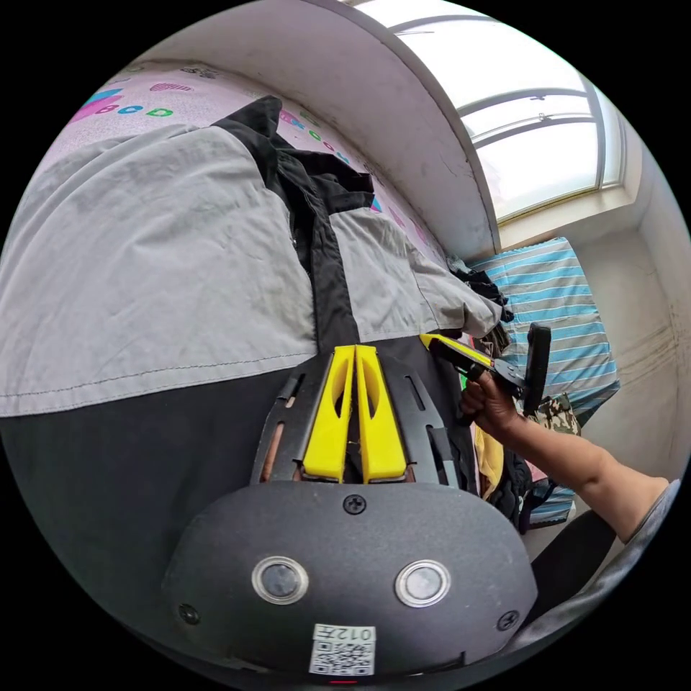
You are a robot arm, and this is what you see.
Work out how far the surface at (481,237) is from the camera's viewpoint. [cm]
118.8 cm
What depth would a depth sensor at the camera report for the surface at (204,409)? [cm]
8.3 cm
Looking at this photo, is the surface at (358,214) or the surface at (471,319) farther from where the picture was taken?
the surface at (471,319)
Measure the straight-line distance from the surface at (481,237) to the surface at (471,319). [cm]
132.0 cm
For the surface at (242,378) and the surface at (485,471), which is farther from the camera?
the surface at (485,471)
